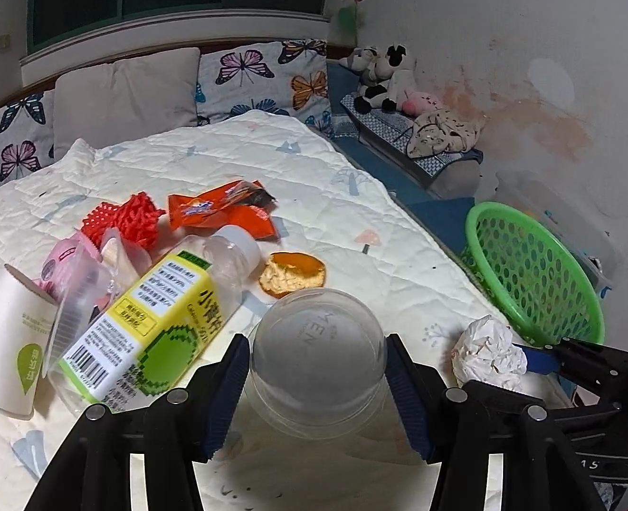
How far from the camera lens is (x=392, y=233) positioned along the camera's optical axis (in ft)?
0.966

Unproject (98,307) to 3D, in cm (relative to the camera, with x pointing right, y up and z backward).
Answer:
(-12.7, -2.9, -13.6)

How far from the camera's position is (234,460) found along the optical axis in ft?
0.426

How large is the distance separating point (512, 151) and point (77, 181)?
1212 mm

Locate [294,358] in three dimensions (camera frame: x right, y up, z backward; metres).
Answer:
(-0.007, -0.038, -0.104)

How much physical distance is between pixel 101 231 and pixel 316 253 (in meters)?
0.191

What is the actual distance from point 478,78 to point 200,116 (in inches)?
42.00

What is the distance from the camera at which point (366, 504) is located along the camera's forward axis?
0.386ft

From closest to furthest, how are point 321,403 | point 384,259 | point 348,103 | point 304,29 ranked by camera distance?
point 321,403
point 384,259
point 348,103
point 304,29

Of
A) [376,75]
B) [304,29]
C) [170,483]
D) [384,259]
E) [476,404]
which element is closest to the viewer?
[170,483]

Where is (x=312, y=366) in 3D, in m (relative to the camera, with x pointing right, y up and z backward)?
(0.000, -0.040, -0.102)

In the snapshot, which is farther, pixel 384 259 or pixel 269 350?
pixel 384 259

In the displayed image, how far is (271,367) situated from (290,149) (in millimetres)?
364

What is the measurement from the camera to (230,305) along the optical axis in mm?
189

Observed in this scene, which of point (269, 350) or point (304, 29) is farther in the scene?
point (304, 29)

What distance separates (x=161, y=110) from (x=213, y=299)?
0.972 m

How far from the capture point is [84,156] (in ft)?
1.121

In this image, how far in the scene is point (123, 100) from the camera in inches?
29.40

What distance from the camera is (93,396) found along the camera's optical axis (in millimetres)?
95

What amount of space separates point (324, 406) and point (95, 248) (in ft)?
0.675

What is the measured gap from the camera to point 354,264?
0.253m

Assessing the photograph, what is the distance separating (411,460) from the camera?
13.9 centimetres

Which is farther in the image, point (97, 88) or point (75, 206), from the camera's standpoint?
point (97, 88)
